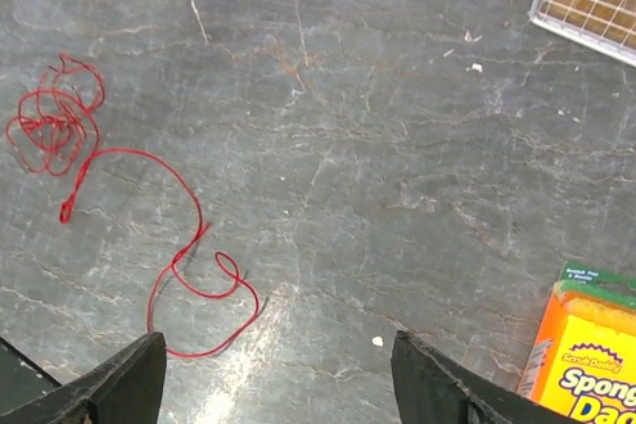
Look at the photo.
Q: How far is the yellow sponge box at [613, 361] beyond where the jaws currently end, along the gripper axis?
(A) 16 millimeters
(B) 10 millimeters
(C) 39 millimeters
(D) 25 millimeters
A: (C) 39 millimeters
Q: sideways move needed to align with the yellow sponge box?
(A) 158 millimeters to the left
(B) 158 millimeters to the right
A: (B) 158 millimeters to the right
